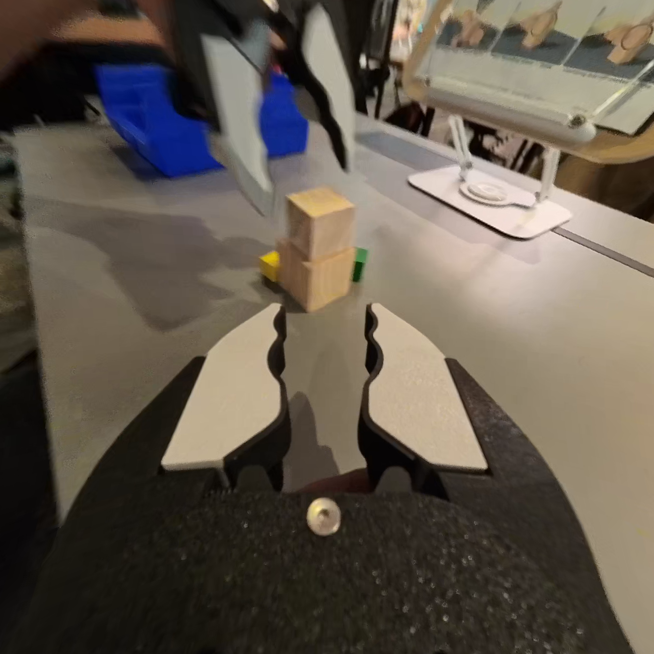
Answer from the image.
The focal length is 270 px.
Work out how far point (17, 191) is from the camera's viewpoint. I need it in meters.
About 1.626 m.
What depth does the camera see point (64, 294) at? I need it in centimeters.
24.9 cm, roughly.
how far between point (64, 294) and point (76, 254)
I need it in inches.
I'd say 2.5 in.
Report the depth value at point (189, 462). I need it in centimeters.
Around 6.2 cm.
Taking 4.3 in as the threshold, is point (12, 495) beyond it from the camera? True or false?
True.
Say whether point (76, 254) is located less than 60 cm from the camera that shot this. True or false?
True.
